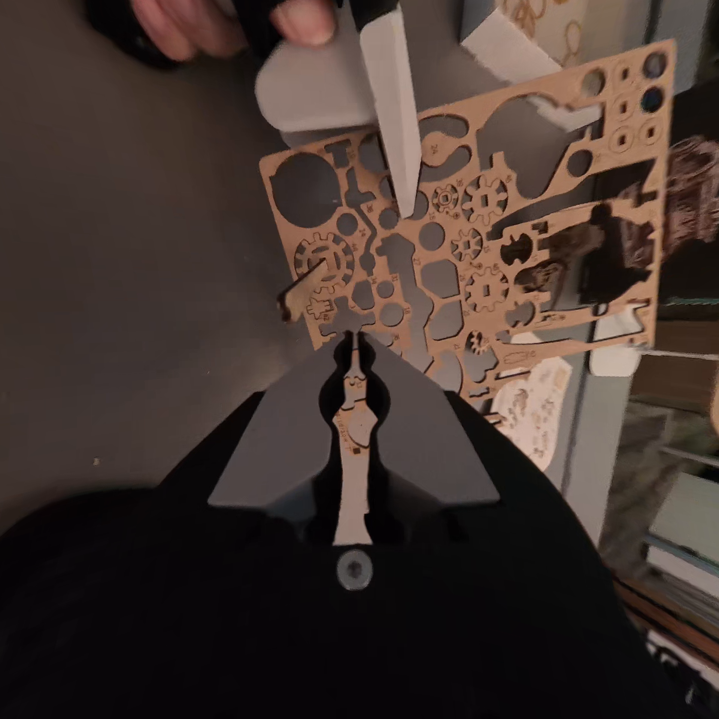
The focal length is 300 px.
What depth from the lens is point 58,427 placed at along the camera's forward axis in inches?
5.76

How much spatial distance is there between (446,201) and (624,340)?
125 mm

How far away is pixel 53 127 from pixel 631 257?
0.47 m

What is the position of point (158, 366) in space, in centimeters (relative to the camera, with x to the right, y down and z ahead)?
(-10.9, 0.4, 16.4)

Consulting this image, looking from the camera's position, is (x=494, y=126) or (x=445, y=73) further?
(x=494, y=126)

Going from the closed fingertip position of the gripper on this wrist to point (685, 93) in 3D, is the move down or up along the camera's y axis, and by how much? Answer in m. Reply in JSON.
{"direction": "up", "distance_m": 0.241}

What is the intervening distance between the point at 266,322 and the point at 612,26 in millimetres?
427

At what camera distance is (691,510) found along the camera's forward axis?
3104 mm

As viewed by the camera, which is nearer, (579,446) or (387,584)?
(387,584)

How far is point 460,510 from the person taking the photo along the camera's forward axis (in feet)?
0.21

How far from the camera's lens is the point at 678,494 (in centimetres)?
326.8

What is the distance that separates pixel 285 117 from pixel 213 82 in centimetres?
7.6

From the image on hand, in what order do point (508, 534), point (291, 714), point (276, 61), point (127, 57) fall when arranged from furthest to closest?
1. point (127, 57)
2. point (276, 61)
3. point (508, 534)
4. point (291, 714)

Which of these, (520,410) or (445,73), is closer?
(445,73)

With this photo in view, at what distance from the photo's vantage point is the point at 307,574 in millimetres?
49

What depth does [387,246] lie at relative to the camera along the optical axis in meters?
0.22

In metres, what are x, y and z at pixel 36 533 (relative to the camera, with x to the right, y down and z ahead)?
(-0.146, 0.079, 0.136)

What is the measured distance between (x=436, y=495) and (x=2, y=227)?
0.655 ft

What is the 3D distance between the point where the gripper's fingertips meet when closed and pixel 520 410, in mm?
268

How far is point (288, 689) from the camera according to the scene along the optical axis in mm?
39

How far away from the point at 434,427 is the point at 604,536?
351.6 centimetres

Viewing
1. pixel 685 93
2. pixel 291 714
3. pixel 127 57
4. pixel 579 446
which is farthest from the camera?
pixel 579 446

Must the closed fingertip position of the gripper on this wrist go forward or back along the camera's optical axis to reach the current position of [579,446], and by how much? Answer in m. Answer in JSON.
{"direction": "forward", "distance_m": 0.290}

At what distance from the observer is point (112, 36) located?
0.13 m

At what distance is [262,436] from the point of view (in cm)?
8.0

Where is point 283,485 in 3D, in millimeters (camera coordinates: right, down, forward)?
(-17, 28, 68)

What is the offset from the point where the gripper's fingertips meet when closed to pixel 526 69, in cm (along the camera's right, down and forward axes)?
(13.9, -22.5, 9.4)
